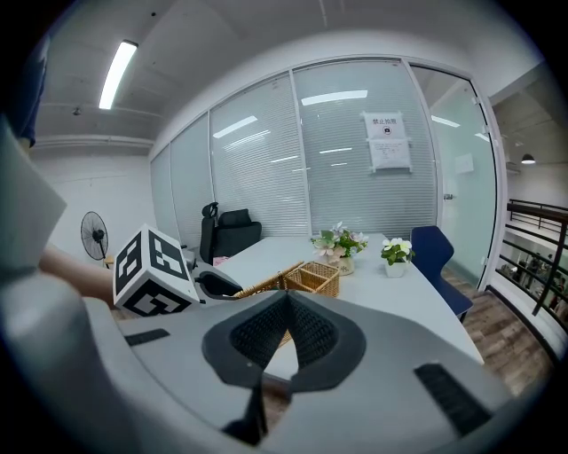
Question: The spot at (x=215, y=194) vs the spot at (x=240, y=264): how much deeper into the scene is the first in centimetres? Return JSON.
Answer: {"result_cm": 73.6}

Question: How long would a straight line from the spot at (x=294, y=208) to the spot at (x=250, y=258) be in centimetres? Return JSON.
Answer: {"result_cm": 57.7}

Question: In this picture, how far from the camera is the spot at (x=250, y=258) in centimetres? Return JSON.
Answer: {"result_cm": 78.6}

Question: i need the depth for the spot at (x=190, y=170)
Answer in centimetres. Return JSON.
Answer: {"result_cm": 156.6}

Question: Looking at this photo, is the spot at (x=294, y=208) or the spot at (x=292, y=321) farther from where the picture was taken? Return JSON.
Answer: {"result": "spot at (x=294, y=208)"}

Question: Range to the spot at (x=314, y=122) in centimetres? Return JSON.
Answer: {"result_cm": 95.4}

